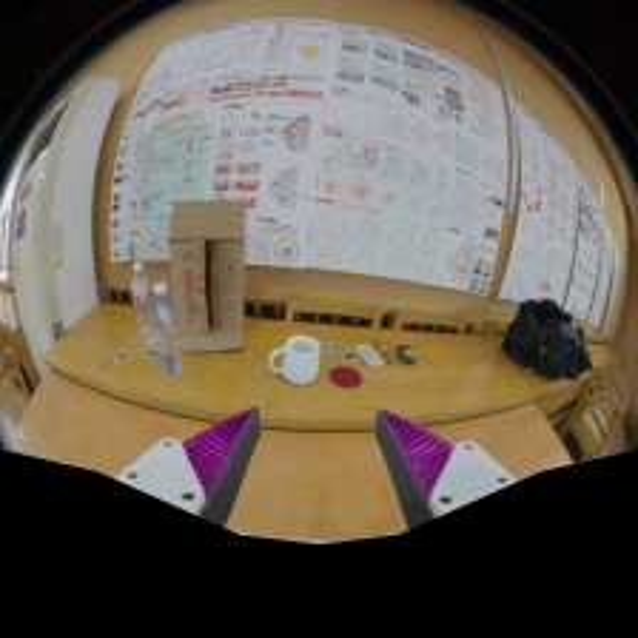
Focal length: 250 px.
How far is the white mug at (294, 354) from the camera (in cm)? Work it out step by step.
True size ~ 11.1 cm
Edge pixels: (294, 337), (294, 383)
Size in the image = 383 - 337 = 46 px
Distance from the camera = focal length * true size / size in the image = 250 * 11.1 / 46 = 60.3 cm
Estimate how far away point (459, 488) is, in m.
0.063
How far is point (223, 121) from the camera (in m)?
0.594
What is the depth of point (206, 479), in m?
0.076
